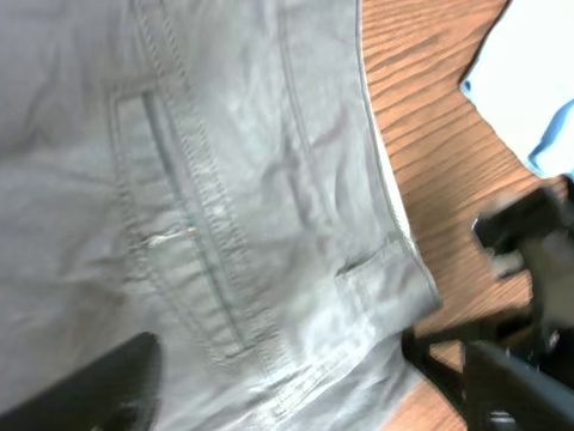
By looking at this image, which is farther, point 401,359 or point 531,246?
point 401,359

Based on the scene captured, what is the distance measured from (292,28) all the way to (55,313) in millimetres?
185

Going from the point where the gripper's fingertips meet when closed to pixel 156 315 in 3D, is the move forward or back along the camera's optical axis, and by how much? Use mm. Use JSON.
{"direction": "forward", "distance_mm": 108}

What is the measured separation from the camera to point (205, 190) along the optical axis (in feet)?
0.673

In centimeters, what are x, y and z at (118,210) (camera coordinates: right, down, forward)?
(-7.9, -0.3, 19.1)

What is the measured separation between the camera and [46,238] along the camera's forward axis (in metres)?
0.181

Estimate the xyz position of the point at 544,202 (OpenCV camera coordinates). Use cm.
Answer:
(13.4, -0.7, 19.1)

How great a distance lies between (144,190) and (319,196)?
0.318 ft

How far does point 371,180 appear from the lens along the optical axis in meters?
0.245

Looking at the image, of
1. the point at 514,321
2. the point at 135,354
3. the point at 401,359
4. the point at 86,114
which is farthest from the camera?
the point at 401,359

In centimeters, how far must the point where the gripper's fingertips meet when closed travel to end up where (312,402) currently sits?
17.4

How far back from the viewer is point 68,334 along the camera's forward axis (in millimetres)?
189

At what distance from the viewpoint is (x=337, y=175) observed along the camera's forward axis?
0.235m

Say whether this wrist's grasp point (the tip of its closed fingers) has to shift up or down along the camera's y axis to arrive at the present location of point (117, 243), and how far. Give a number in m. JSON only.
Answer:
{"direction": "up", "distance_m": 0.020}

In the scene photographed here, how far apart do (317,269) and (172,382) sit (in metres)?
0.100

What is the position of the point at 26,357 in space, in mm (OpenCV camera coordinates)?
(-118, 64, 184)

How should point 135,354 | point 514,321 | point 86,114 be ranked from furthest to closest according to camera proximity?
point 514,321 → point 86,114 → point 135,354

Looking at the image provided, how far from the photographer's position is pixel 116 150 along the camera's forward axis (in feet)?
0.613

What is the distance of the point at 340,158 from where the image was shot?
235 mm

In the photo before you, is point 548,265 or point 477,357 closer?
point 477,357

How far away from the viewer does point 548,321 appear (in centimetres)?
18.1

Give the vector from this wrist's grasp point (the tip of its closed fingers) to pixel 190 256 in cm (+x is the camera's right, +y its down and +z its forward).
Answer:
(-5.6, -1.2, 11.2)

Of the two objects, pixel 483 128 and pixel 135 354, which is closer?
pixel 135 354

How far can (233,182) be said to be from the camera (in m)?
0.211

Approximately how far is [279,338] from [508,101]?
0.240 m

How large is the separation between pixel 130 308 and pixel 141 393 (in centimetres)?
12.1

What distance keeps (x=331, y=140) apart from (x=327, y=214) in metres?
0.045
